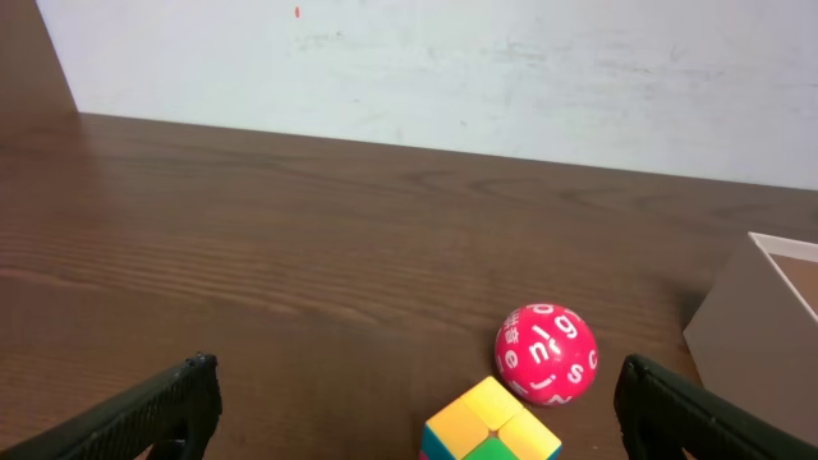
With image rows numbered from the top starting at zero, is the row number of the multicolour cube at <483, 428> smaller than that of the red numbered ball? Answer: No.
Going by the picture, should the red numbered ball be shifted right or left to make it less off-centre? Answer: Left.
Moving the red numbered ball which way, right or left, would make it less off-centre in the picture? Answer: Left.
